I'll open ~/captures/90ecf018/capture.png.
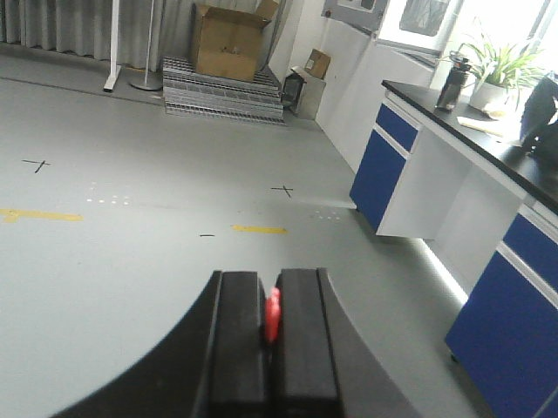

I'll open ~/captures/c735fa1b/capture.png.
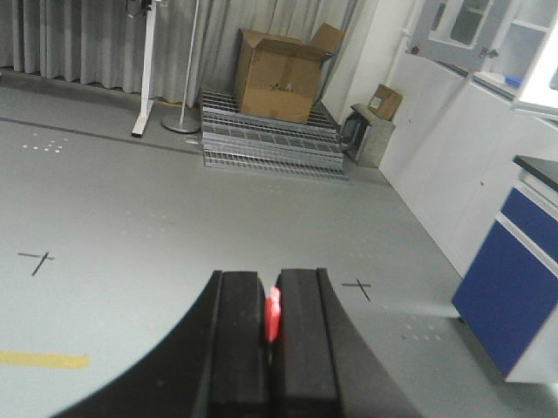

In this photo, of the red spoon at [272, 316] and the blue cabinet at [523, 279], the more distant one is the blue cabinet.
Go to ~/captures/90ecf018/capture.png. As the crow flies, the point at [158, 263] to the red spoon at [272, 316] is 1.68 metres.
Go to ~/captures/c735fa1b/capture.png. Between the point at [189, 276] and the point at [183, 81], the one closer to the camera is the point at [189, 276].
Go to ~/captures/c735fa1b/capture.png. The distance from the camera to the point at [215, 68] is 3.36 metres.
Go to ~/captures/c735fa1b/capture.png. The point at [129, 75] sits 3.18 metres from the camera.
